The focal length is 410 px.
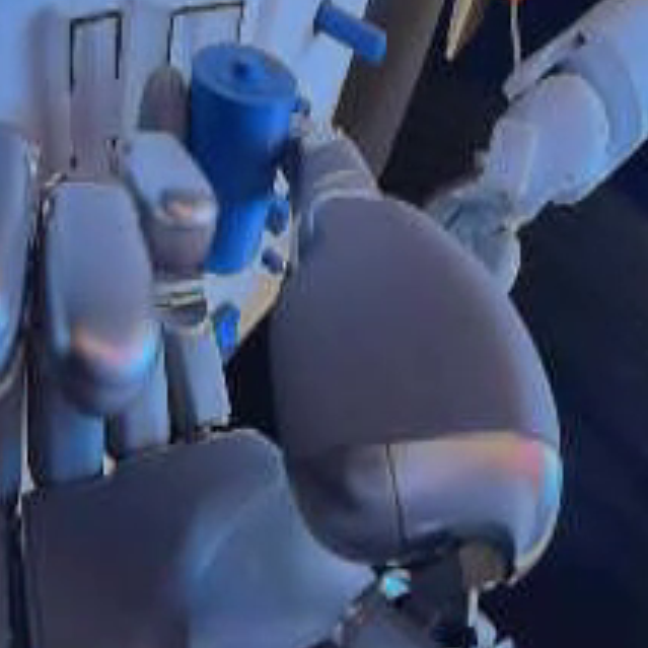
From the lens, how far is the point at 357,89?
368 mm

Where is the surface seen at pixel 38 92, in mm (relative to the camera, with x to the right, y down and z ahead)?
(-84, -52, 92)

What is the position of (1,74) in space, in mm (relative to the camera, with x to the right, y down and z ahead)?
(-86, -51, 78)

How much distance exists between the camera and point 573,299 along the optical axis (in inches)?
64.33

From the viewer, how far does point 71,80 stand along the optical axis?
9.2 cm

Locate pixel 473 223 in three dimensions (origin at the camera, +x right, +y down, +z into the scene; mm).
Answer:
(135, -66, 357)

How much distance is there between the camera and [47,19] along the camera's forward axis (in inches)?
3.20

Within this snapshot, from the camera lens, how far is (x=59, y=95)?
0.325 ft

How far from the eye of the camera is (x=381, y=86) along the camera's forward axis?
452 mm

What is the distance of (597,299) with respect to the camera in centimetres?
169.3

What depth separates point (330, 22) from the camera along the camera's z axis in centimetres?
20.7

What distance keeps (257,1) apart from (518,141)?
0.805ft

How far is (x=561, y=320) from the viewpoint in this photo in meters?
1.53
